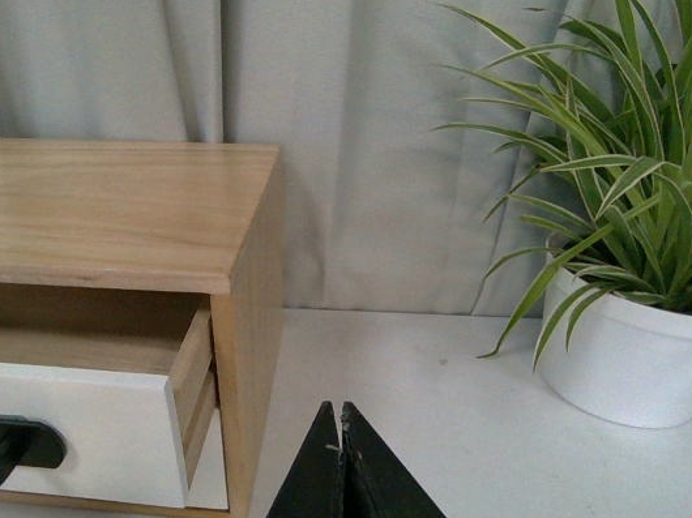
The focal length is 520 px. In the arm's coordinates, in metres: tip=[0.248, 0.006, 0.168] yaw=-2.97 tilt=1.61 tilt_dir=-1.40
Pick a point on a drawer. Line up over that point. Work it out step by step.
Drawer: pixel (60, 419)
Going straight down, the gripper lands: below the image
Error right in the image ≈ -0.109 m
Error up in the image ≈ 0.102 m
Image right, in the arm's axes = (cos(yaw), sin(yaw)) = (cos(-2.97), sin(-2.97)) = (-0.985, -0.171)
Image up, in the arm's axes = (-sin(yaw), cos(yaw)) = (0.171, -0.985)
Move = error right × image right + error up × image up = -0.109 × (-0.985, -0.171) + 0.102 × (0.171, -0.985) = (0.125, -0.082) m
Goal = tip + move = (0.248, 0.006) + (0.125, -0.082) = (0.373, -0.076) m
Distance to move = √(0.125² + (-0.082)²) = 0.149 m
Lined up to begin with (within 0.02 m)? 0.149 ≥ 0.02, so no
